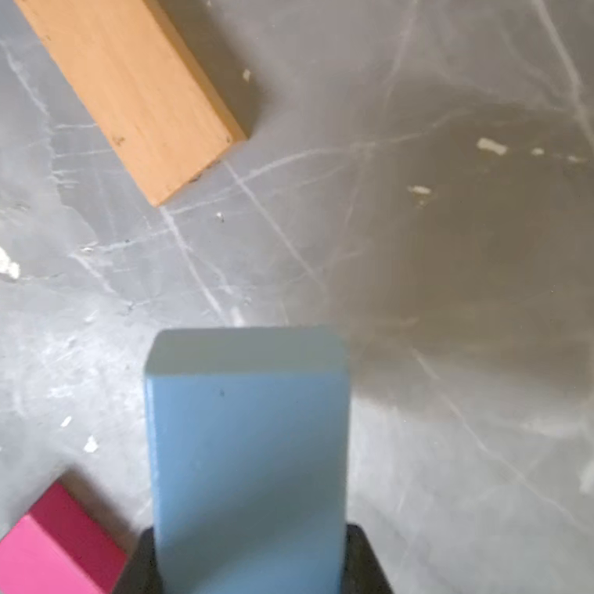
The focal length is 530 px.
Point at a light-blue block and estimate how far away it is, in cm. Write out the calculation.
Position in the image: (248, 392)
Opposite edges: (155, 525), (345, 521)
Size in pixels = √((345 - 155)² + (525 - 521)²) = 190 px
Physical size ≈ 2.9 cm
Depth = focal length × physical size / size in pixels = 530 × 2.9 / 190 = 8.1 cm
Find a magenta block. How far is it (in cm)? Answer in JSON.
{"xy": [55, 564], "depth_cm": 15.3}
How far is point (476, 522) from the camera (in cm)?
13.5
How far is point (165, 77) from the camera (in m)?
0.118
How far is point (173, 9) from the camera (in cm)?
12.9
